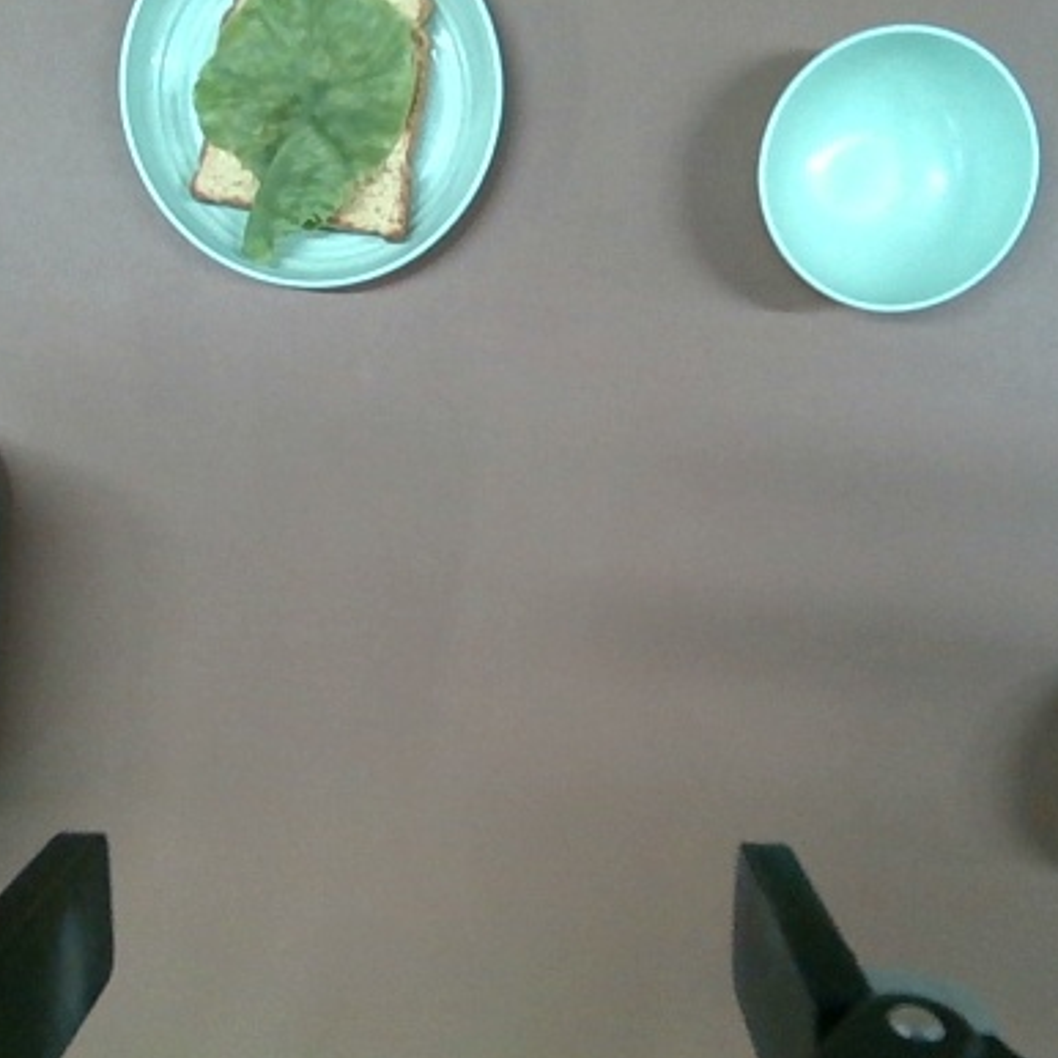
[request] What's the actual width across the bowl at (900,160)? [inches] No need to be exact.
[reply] 5 inches
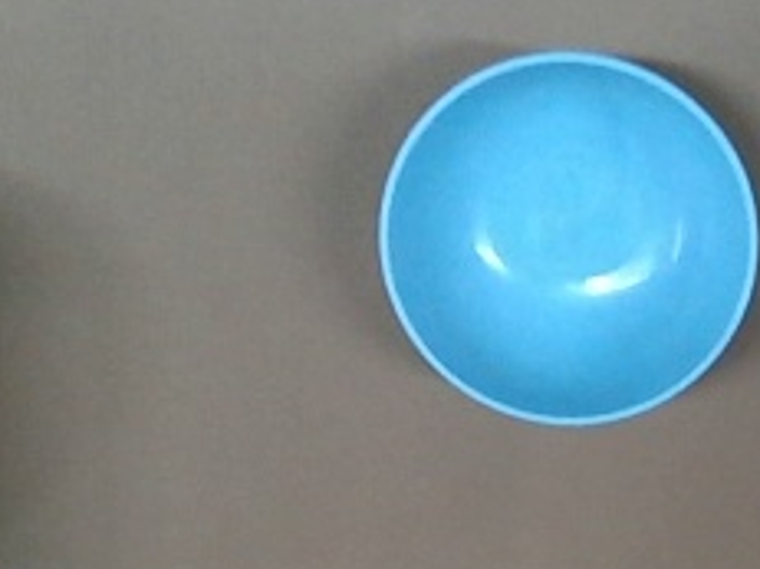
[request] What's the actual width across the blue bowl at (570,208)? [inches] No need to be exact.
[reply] 5 inches
